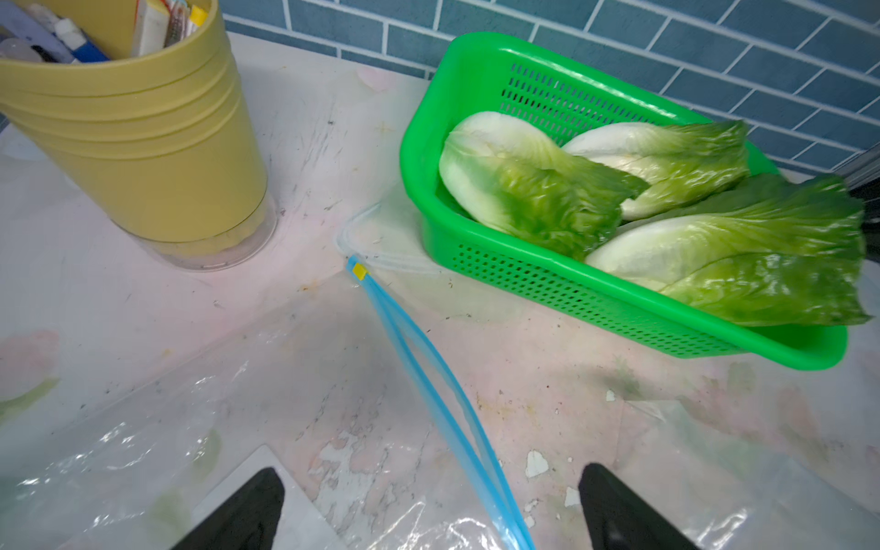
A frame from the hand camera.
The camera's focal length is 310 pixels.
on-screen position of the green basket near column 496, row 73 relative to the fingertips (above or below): above
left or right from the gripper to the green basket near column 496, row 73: right
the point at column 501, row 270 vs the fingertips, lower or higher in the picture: higher
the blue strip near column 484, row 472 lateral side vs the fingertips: right
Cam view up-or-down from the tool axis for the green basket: up
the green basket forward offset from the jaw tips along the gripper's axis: 331 millimeters
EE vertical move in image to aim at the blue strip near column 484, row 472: down
